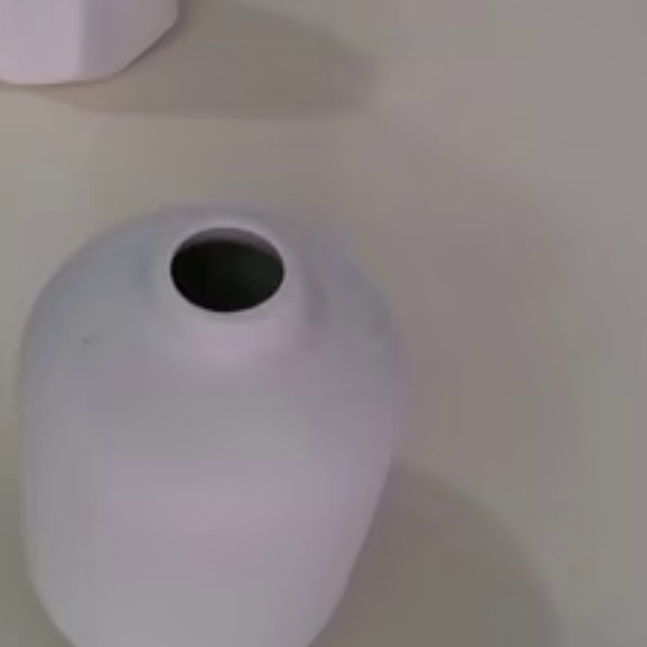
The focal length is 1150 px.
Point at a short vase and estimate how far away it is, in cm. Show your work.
Position in the image: (215, 440)
Edges: (21, 449), (394, 449)
Apparent size = 394 - 21 = 373 px
Real size ≈ 6.3 cm
Distance = focal length · real size / apparent size = 1150 · 6.3 / 373 = 19.4 cm
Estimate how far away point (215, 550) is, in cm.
18.8
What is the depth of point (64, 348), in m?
0.184
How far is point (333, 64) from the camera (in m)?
0.372
